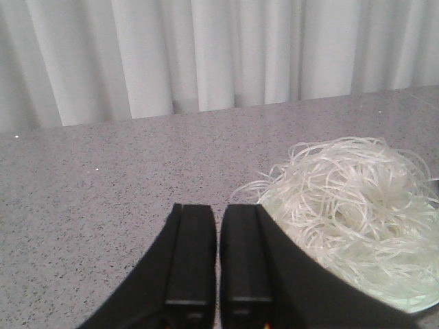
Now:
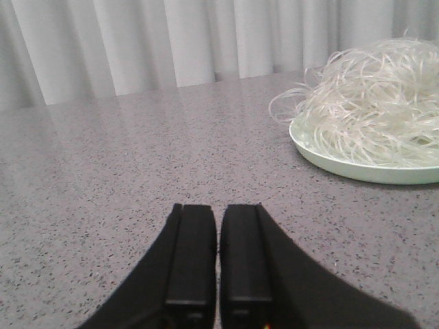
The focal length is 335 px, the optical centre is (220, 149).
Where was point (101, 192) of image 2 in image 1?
[39, 309]
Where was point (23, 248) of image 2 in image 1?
out of view
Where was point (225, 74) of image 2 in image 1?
[184, 101]
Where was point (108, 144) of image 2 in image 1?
[50, 216]
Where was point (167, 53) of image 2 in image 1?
[121, 80]
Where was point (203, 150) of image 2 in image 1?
hidden
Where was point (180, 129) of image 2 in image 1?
[133, 195]
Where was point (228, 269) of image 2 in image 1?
on the gripper
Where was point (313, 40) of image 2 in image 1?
[276, 75]
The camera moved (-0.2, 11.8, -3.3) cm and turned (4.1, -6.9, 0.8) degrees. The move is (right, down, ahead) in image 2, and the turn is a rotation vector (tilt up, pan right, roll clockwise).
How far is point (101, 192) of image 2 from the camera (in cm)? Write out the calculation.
Same point in image 1: (39, 309)
Lens distortion: small
Corrected for the turn = (39, 309) rotated by (-4.1, 6.9, -0.8) degrees = (85, 332)
Disparity in y = 332 - 192 = 140 px
Pixels from centre = 332 - 149 = 183 px
Depth = (focal length * move down - pixels from centre * move ahead) / disparity = (335 * 11.8 - 183 * (-3.3)) / 140 = (3953 - (-603.9)) / 140 = 4556.9 / 140 = 32.5 cm
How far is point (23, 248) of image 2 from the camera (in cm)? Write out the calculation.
Same point in image 1: out of view, so can't triangulate
Depth by eye ≈ 26.3 cm
